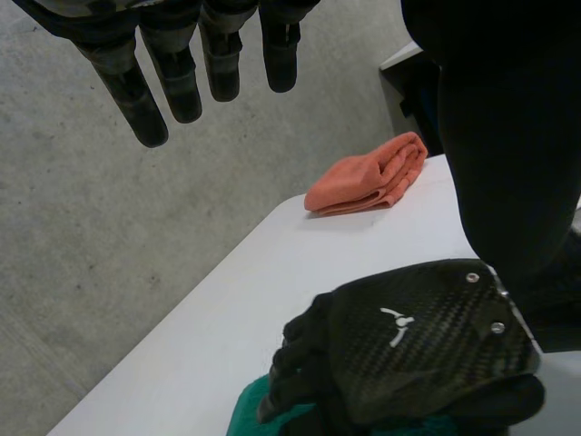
Operator: Relative to the camera, is the surface at (365, 74) farther off than the folded orange towel located at (368, 177)? (yes/no)
Robot: yes
Operator: The surface at (155, 266) or the surface at (311, 154), which one's closer?
Robot: The surface at (155, 266) is the nearer one.
Operator: Depth of the surface at (61, 152) from the viewer in millimetres?
Robot: The depth is 628 mm.
Operator: What is the distance between the surface at (253, 343) and the folded orange towel located at (368, 177), measured point to point in millimetres?
Robot: About 336 mm apart.
